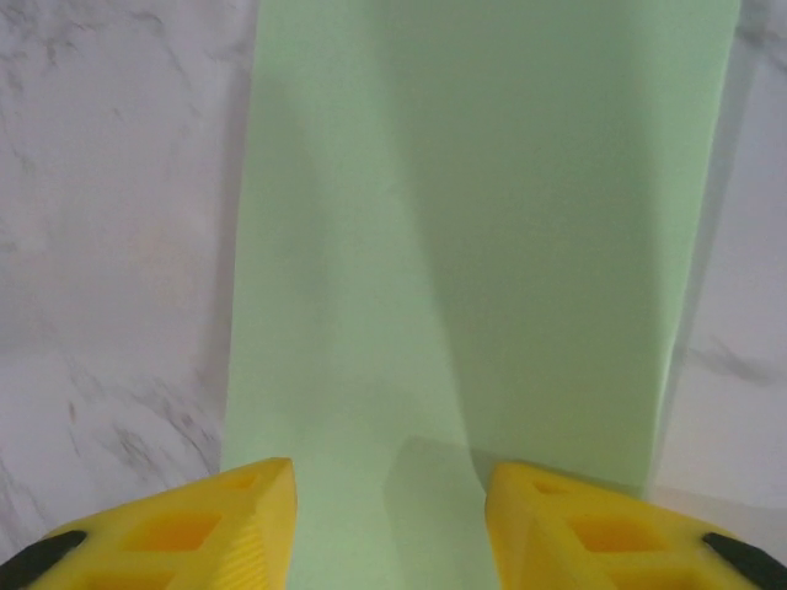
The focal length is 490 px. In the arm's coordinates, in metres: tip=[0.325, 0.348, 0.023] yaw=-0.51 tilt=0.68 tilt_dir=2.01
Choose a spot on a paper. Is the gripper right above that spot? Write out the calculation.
Paper: pixel (492, 221)
Where the gripper would land: (420, 469)
Gap right in the picture ≈ 0.016 m
Gap up in the picture ≈ 0.050 m
Picture right, in the arm's axes = (cos(yaw), sin(yaw)) = (cos(-0.51), sin(-0.51)) = (0.873, -0.488)
Picture up, in the arm's axes = (-sin(yaw), cos(yaw)) = (0.488, 0.873)
Move = gap right × picture right + gap up × picture up = 0.016 × (0.873, -0.488) + 0.050 × (0.488, 0.873) = (0.038, 0.036) m
Goal = tip + move = (0.325, 0.348) + (0.038, 0.036) = (0.363, 0.384) m
Distance to move = √(0.038² + 0.036²) = 0.052 m
Lined up (within 0.02 m)? 0.052 ≥ 0.02, so no
